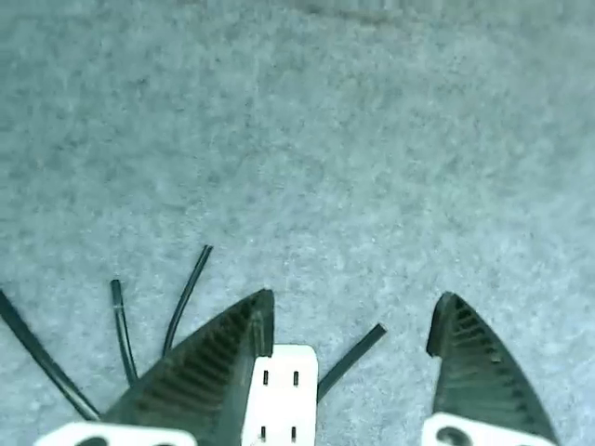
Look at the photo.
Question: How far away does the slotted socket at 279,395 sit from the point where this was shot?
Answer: 6.9 inches

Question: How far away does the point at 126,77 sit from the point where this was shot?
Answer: 7.2 inches

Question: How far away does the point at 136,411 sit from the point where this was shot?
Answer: 3.0 inches

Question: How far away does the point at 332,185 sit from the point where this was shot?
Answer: 7.7 inches

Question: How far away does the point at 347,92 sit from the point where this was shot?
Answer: 7.7 inches

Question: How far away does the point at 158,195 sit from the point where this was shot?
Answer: 7.3 inches

